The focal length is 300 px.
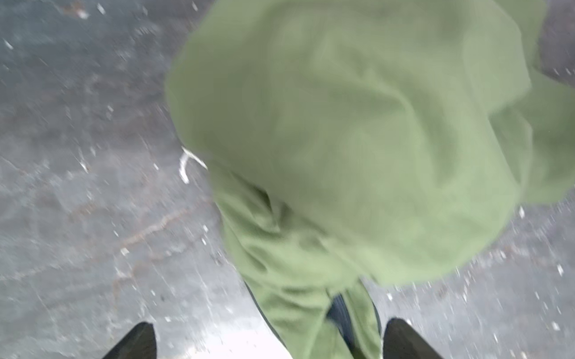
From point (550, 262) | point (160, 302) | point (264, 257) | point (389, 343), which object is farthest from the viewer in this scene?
point (550, 262)

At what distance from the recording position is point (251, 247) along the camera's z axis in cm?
20.2

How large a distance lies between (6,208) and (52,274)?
0.06 metres

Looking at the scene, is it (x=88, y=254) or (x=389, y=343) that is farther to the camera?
(x=88, y=254)

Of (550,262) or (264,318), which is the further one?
(550,262)

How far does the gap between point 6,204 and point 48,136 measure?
0.06 m

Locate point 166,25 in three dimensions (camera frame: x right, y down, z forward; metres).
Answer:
(-0.099, -0.117, 0.236)

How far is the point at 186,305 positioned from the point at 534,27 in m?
0.37

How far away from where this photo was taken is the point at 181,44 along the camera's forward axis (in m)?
0.24

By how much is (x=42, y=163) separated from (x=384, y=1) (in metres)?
0.26

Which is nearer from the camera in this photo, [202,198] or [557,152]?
[202,198]

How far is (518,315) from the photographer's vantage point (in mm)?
282

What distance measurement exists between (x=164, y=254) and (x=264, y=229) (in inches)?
3.67

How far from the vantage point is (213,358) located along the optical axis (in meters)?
0.23

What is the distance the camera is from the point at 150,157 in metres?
0.23

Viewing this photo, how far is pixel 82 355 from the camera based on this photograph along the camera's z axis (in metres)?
0.22

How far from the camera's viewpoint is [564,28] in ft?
1.00

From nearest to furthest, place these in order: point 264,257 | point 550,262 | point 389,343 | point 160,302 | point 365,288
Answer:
point 389,343 < point 264,257 < point 160,302 < point 365,288 < point 550,262

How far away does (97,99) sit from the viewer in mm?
224

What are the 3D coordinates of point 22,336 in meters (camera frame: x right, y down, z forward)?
(-0.194, 0.107, 0.209)

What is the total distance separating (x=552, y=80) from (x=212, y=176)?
1.039 feet

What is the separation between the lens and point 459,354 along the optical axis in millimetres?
270

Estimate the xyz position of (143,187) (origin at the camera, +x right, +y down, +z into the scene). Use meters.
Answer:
(-0.113, 0.006, 0.228)
